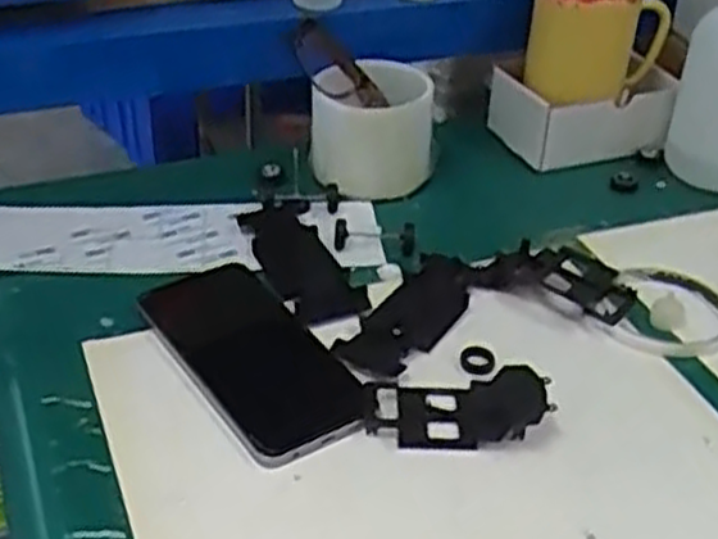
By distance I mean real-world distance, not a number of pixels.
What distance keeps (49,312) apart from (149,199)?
0.13m

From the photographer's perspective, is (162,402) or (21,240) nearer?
(162,402)

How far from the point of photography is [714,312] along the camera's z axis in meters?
0.62

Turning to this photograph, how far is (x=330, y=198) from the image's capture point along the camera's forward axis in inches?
28.01

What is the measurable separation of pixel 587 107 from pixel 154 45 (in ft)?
1.07

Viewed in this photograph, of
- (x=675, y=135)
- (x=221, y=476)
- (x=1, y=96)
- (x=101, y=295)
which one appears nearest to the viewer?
(x=221, y=476)

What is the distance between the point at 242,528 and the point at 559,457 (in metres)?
0.17

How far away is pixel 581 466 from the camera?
20.15 inches

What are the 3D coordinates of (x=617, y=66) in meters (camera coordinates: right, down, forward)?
(0.200, -0.157, 0.771)

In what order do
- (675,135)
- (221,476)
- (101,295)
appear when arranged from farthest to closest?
(675,135), (101,295), (221,476)

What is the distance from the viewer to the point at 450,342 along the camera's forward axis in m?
0.59

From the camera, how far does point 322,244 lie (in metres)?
0.67

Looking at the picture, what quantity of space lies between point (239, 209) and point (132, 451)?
0.24 m

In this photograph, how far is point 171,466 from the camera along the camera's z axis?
497 mm

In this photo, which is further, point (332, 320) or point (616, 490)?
point (332, 320)

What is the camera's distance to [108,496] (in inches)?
19.10

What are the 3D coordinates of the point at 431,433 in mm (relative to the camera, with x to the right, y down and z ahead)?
(39, 87, 531)

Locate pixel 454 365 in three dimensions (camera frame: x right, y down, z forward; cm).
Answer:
(5.5, 5.5, 57.4)

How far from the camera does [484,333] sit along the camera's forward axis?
0.60m

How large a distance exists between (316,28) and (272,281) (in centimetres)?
19.4

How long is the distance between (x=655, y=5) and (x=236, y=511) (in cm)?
52.0

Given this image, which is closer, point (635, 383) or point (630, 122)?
point (635, 383)

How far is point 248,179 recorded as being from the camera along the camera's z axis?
0.76 meters
